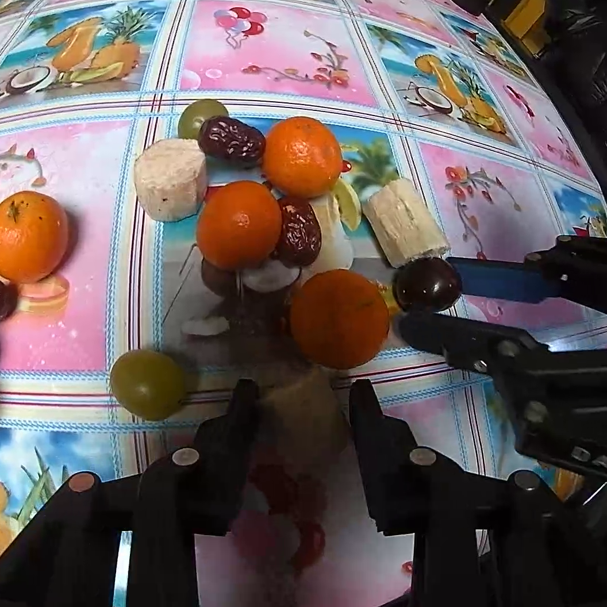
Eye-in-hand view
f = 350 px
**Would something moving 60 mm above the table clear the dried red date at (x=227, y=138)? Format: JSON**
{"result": true}

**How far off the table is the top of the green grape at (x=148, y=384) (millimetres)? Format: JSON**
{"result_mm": 19}

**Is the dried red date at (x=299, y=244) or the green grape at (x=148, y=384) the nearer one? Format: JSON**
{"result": "green grape"}

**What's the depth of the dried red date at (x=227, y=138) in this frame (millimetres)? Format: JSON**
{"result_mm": 125}

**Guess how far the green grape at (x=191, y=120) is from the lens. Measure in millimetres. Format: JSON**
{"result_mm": 140}

